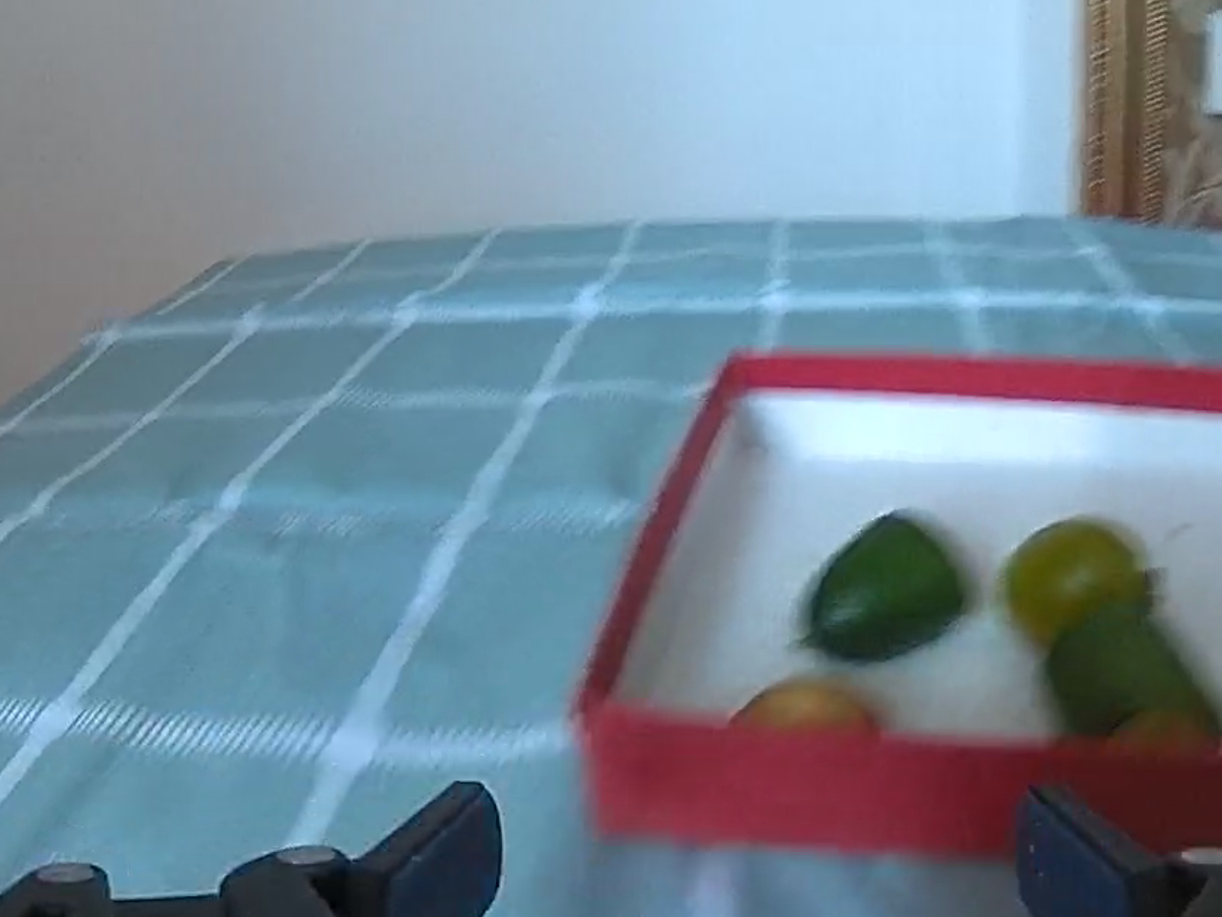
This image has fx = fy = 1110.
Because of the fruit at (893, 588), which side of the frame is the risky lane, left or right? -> right
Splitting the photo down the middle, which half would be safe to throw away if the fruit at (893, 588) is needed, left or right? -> left
